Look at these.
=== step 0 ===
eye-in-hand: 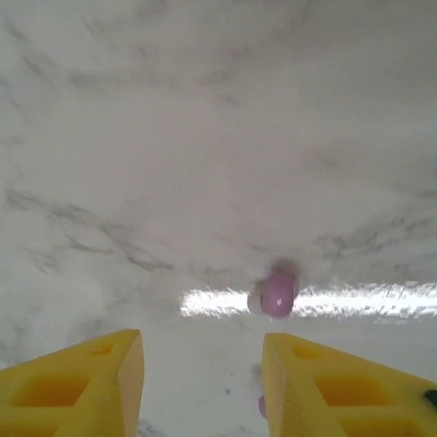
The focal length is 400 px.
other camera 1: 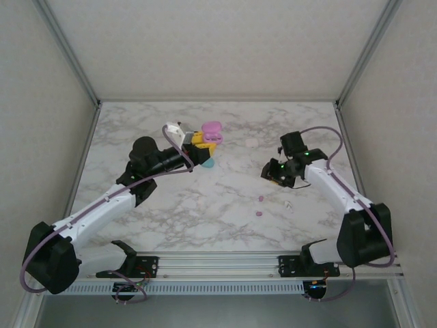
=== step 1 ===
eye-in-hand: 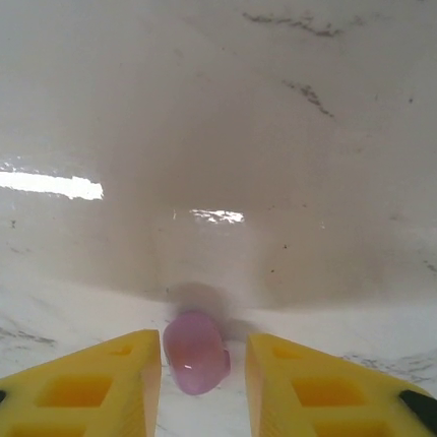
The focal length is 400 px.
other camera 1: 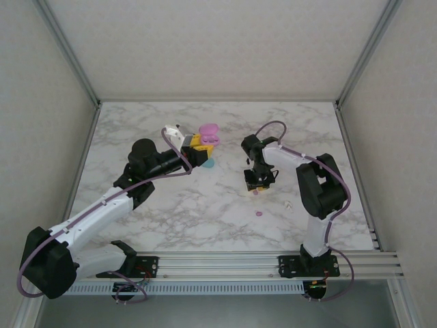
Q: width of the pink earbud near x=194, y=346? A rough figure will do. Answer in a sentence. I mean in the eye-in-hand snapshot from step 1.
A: The width of the pink earbud near x=194, y=346 is 14 mm.
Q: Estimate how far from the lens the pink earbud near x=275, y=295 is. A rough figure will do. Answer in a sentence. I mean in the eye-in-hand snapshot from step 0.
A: The pink earbud near x=275, y=295 lies at roughly 185 mm from the camera.
